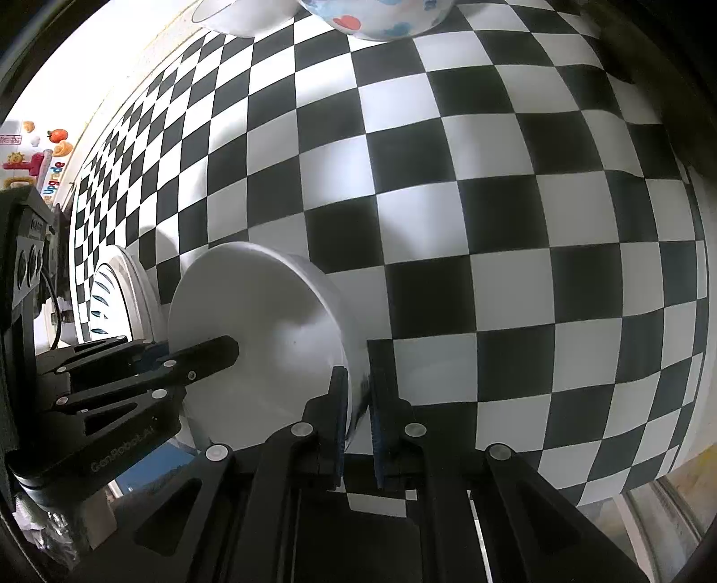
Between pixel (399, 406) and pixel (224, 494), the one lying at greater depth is pixel (399, 406).
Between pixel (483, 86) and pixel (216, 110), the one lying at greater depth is pixel (216, 110).
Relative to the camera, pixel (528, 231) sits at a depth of 12 cm.
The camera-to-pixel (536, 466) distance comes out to 12 cm.
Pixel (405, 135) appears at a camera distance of 13 cm.
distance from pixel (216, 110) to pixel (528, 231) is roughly 25 cm
